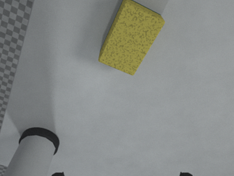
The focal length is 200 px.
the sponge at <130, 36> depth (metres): 0.290
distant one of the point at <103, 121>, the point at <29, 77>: point at <103, 121>
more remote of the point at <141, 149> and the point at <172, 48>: point at <141, 149>
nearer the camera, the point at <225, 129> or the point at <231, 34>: point at <231, 34>
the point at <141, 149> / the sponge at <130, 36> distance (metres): 0.305
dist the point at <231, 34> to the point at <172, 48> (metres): 0.095
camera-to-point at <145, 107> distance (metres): 0.412
